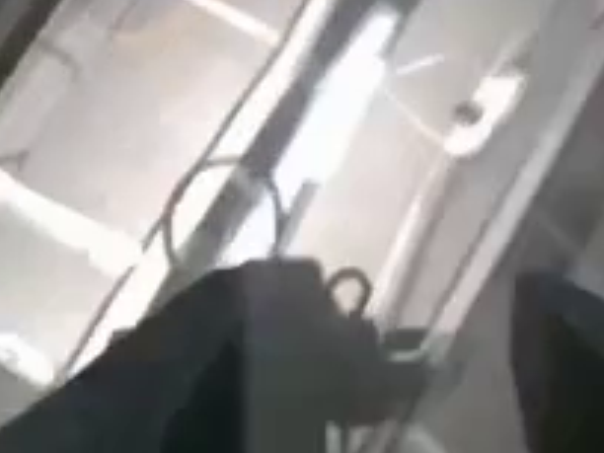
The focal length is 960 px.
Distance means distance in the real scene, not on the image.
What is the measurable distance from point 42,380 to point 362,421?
3.50 inches

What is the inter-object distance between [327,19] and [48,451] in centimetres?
22.9

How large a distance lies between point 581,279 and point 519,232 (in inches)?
0.86

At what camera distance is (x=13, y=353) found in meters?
0.269

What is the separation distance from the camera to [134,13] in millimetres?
278

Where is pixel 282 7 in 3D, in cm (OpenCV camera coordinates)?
(-0.6, -6.5, 27.9)

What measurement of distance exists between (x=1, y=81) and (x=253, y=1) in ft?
0.249

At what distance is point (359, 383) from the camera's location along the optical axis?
271mm

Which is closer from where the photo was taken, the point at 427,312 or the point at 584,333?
the point at 584,333

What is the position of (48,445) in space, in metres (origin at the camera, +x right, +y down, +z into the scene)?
(-0.017, 0.014, 0.065)

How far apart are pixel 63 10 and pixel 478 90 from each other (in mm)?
124

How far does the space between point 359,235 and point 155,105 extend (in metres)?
0.070

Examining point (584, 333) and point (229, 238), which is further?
point (229, 238)

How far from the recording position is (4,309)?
27.0cm

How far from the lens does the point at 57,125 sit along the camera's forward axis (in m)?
0.275

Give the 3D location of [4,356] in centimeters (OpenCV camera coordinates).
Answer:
(-8.2, 3.6, 26.9)

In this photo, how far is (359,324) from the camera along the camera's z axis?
0.272m

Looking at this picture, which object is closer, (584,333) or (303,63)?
(584,333)

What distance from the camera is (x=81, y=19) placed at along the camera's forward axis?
27.7 cm

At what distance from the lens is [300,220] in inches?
10.78

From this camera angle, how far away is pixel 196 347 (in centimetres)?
8.3
